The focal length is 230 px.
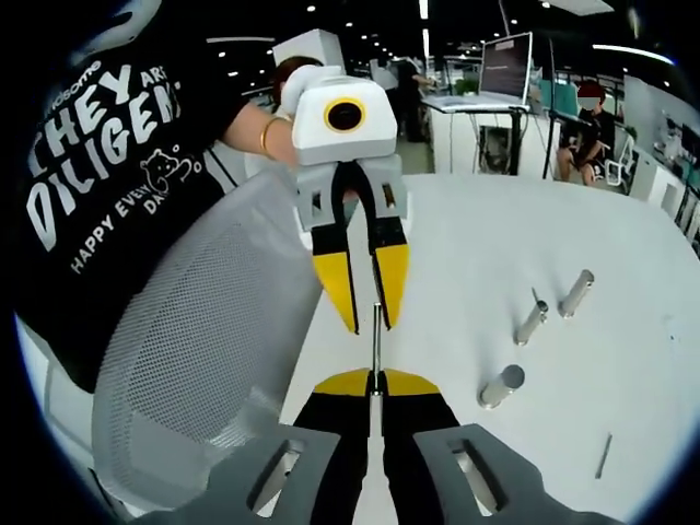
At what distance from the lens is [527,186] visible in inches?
16.36

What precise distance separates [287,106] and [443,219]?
0.304 m

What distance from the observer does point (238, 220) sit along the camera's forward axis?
0.250 m

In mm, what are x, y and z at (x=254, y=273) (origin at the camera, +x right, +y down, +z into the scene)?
(-137, 9, 266)

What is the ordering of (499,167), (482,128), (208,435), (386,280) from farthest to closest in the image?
(499,167), (482,128), (208,435), (386,280)

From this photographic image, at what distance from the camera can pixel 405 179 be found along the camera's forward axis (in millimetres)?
505

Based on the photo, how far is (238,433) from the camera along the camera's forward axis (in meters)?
0.208

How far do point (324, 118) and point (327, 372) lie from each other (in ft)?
0.739

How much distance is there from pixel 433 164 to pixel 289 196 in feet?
8.278

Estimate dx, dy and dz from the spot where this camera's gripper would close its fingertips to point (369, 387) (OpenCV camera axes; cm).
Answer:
(-0.2, -1.1, -3.7)

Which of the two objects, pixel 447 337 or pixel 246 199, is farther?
pixel 246 199

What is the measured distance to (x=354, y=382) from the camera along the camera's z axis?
0.308ft

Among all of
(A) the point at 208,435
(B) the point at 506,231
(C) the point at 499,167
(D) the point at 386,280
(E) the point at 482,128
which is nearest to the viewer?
(D) the point at 386,280

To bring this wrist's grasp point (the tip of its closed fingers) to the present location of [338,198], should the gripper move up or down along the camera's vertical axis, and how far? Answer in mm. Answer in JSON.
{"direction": "up", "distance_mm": 110}

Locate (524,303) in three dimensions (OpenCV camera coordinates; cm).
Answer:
(19.1, 4.4, 22.7)

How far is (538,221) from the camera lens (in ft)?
1.064

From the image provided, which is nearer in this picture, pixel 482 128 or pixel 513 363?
pixel 513 363

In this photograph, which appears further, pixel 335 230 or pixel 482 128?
pixel 482 128

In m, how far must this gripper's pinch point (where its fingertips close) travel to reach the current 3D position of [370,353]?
0.106

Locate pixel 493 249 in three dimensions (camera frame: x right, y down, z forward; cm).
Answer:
(18.8, -2.5, 29.9)

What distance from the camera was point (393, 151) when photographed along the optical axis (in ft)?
0.532

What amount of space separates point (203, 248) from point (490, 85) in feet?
2.955

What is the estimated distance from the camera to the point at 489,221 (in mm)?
346

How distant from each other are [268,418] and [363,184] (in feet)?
1.027

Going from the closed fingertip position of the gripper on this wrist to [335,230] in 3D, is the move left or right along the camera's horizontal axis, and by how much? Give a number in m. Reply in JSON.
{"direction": "left", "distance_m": 0.022}

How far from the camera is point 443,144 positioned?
1.705 m

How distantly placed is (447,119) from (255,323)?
6.453ft
